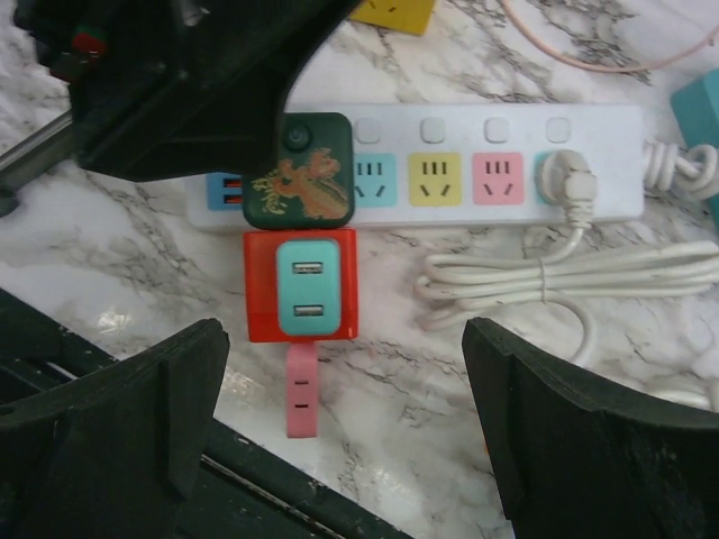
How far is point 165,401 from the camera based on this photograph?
4.06 inches

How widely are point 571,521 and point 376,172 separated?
230mm

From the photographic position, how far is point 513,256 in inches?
12.43

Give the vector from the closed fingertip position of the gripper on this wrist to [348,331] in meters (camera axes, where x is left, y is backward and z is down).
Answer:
(0.001, -0.082, 0.012)

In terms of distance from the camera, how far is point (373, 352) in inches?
11.90

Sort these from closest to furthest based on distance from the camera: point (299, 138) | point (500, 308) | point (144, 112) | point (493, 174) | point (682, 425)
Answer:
point (682, 425)
point (144, 112)
point (299, 138)
point (493, 174)
point (500, 308)

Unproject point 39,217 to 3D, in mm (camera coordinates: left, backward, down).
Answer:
(216, -292, -37)

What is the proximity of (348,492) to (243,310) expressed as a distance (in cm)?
14.1

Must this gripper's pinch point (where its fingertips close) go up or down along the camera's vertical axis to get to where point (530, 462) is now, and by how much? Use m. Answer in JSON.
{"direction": "down", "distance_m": 0.021}

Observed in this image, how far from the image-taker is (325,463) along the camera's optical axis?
29.3 centimetres

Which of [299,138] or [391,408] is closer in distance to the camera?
[299,138]

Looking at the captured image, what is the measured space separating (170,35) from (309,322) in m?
0.114

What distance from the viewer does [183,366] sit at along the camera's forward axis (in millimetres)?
113

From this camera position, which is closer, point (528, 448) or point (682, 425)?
point (682, 425)

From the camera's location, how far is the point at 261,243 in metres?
0.223

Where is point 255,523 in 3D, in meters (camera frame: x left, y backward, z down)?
(0.071, -0.288, 0.166)

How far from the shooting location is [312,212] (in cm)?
21.8

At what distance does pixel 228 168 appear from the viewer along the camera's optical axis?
0.597 ft

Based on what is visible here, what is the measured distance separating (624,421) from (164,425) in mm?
94

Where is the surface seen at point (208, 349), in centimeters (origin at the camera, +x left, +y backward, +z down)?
(4.6, -13.1, 2.3)

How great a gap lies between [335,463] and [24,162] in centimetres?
27.8

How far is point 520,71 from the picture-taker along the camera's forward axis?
329 millimetres

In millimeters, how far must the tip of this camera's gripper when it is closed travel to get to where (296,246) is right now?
50

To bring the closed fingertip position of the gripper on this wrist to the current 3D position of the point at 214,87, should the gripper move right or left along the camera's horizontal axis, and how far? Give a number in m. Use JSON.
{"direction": "left", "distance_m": 0.032}

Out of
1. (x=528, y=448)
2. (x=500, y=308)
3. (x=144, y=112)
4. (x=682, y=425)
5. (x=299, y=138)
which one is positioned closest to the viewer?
(x=682, y=425)

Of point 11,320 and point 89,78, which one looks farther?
point 11,320

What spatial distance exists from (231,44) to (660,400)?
0.120 m
